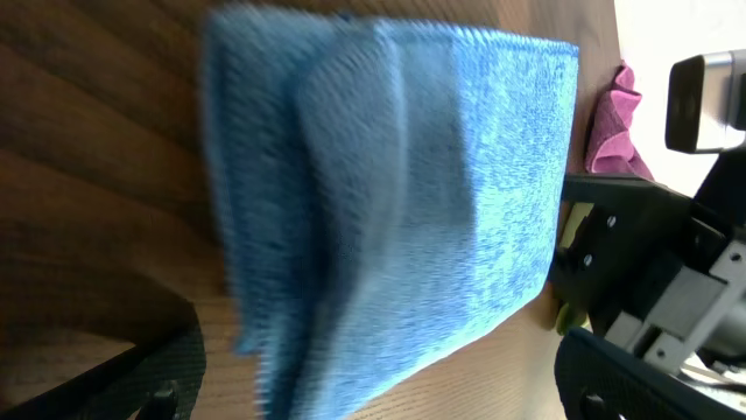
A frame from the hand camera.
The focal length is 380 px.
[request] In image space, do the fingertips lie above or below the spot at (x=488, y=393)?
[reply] Above.
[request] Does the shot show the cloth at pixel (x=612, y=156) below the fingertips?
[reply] No.
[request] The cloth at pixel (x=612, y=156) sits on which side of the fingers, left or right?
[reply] Right.
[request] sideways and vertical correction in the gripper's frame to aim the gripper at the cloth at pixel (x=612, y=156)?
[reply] Right: 0.273 meters, then down: 0.063 meters.
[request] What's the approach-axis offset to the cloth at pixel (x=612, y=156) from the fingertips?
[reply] 0.347 meters.
